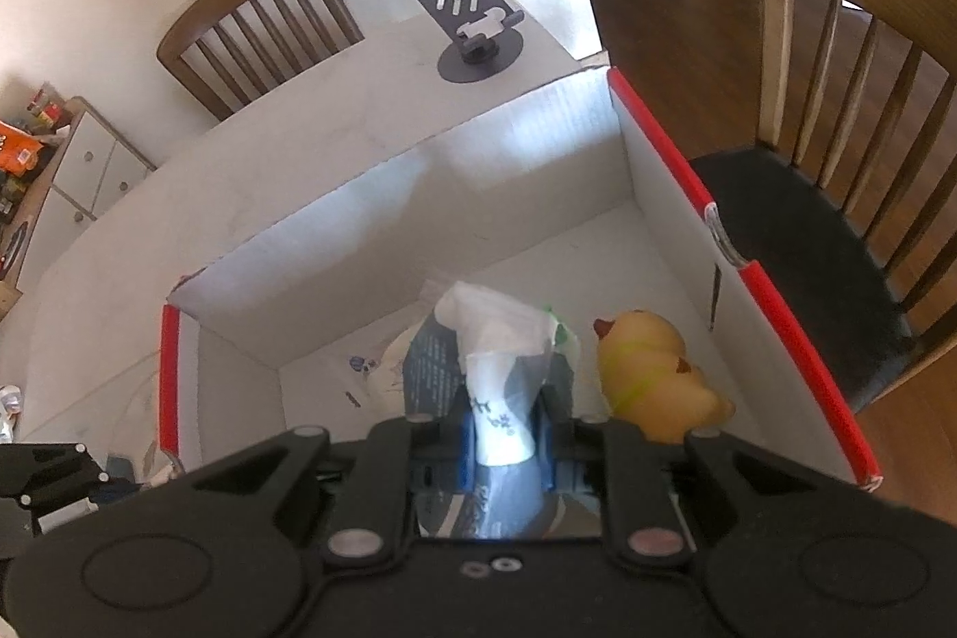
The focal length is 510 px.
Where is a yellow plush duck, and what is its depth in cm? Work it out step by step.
Location: (650, 382)
Endpoints: (611, 407), (685, 352)
Apparent span = √((685 − 611)² + (407 − 352)²) = 92 px
True span ≈ 4.2 cm
Depth = focal length × true span ÷ apparent span = 510 × 4.2 ÷ 92 = 23.3 cm
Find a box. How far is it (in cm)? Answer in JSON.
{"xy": [559, 200], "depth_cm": 29.1}
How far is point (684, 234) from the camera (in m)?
0.222
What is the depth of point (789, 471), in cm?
7.0
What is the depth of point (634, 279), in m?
0.288
